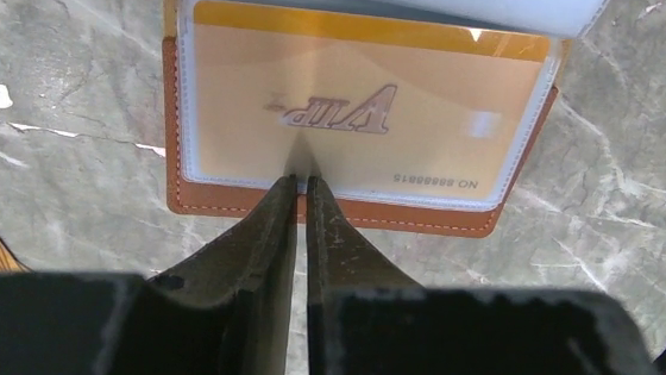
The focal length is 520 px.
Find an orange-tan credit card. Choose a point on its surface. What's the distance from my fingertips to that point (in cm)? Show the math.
Where the fingertips would meet: at (302, 188), depth ~ 14.9 cm
Orange-tan credit card: at (385, 104), depth ~ 13.4 cm
Ahead = object depth - fingertip depth = 13.4 - 14.9 = -1.5 cm
Right of the fingertips ~ 2.2 cm
Down from the fingertips ~ -2.4 cm
Straight-line distance = sqrt(ahead**2 + right**2 + down**2) = sqrt((-1.5)**2 + 2.2**2 + (-2.4)**2) = 3.6 cm
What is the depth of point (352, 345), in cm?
3.1
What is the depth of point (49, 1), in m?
0.126
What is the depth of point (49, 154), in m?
0.148
